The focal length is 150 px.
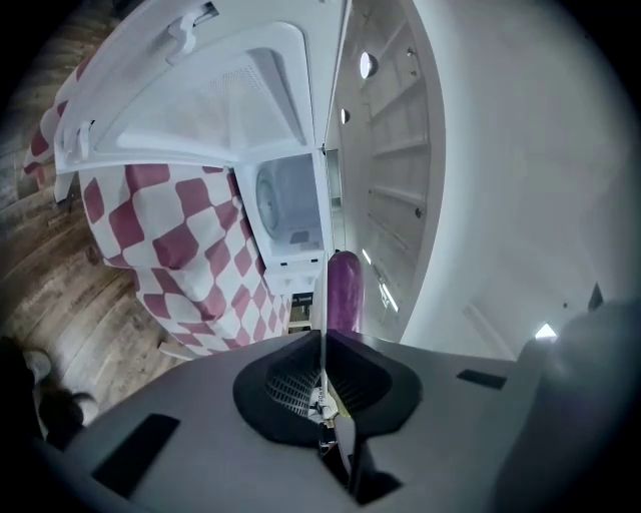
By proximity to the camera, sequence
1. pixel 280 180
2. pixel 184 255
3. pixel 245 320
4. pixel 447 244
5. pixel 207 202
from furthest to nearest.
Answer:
pixel 447 244 → pixel 280 180 → pixel 245 320 → pixel 207 202 → pixel 184 255

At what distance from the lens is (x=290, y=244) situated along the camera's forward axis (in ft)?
1.816

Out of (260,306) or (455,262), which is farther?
(455,262)

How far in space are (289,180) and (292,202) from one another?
0.098 metres

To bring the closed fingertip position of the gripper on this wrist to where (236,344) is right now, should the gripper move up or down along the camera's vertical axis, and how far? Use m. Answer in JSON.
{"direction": "down", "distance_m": 0.168}

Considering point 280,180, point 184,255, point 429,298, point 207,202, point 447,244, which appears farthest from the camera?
point 429,298

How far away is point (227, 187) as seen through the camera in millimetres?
350

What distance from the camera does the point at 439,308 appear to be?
2089 millimetres

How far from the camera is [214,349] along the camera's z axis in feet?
1.117

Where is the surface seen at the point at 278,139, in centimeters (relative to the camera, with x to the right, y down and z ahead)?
(-8.4, -23.3, 25.1)

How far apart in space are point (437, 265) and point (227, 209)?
2.167 meters

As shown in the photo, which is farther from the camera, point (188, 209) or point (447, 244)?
point (447, 244)

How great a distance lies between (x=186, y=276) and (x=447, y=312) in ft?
10.855

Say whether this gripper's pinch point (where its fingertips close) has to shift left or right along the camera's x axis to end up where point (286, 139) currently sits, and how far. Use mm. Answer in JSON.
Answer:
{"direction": "left", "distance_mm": 77}

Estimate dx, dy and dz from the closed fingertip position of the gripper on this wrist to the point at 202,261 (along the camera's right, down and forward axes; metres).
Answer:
(-0.237, -0.045, 0.140)

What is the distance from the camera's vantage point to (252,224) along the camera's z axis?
17.70 inches

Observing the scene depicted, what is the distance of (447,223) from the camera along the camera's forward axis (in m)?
1.376

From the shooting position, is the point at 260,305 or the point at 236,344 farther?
the point at 260,305

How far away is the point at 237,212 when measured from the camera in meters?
0.399

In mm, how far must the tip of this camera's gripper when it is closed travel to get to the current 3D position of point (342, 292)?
45

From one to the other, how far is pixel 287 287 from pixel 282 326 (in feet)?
0.836

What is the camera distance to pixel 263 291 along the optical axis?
0.519 m

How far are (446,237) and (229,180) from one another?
2.033 meters

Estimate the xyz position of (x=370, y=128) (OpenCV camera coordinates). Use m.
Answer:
(1.693, -4.432, 4.184)

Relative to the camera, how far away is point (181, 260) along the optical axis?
0.199m

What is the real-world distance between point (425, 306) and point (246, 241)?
259.0 cm

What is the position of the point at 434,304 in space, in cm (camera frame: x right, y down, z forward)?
(180.5, 76.3, 203.1)
